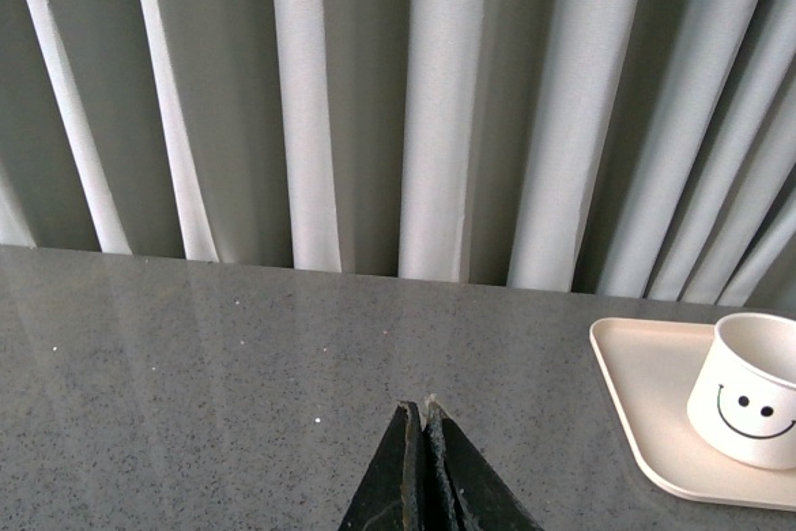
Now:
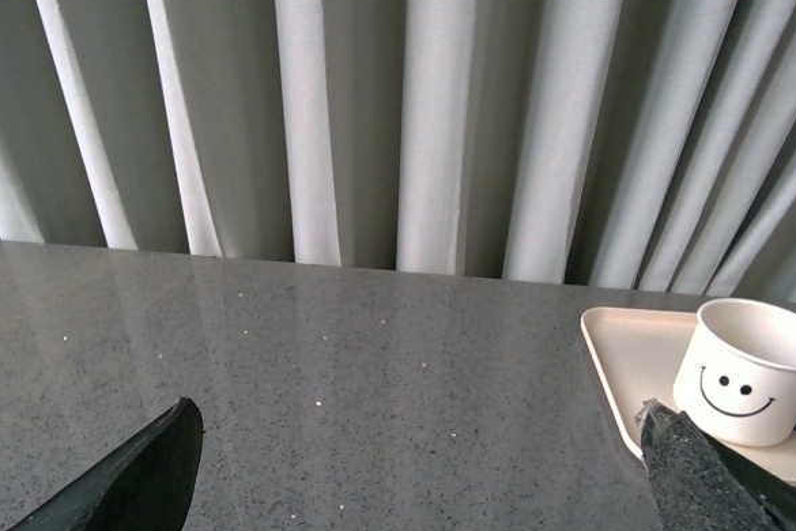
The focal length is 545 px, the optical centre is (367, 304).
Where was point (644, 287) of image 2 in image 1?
[654, 296]
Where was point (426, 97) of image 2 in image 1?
[431, 99]
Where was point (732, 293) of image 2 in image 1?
[746, 303]
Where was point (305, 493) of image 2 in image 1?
[303, 519]
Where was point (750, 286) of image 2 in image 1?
[763, 295]
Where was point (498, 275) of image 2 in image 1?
[503, 282]
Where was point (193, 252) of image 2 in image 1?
[189, 257]
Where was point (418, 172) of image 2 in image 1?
[421, 176]
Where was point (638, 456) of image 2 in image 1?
[650, 479]
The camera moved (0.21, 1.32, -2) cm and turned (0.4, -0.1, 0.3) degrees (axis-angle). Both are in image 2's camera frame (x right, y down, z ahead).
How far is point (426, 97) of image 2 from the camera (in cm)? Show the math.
Same point in image 1: (431, 99)
Lens distortion: small
With the camera's turn undone = (431, 99) rotated by (-0.4, 0.1, -0.3) degrees = (431, 103)
Disparity in y = 103 - 97 = 6 px, too small to triangulate
Depth by eye ≈ 54.7 cm
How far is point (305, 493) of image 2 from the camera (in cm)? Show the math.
Same point in image 1: (303, 519)
Lens distortion: small
With the camera's turn undone = (303, 519) rotated by (-0.4, 0.1, -0.3) degrees = (305, 524)
Disparity in y = 524 - 493 = 31 px
Pixels from centre = 524 - 304 = 220 px
Depth = (focal length · move down - pixels from centre · move ahead) / disparity = (545 · 1.32 - 220 · (-2)) / 31 = (719.4 - (-440)) / 31 = 1159.4 / 31 = 37.4 cm
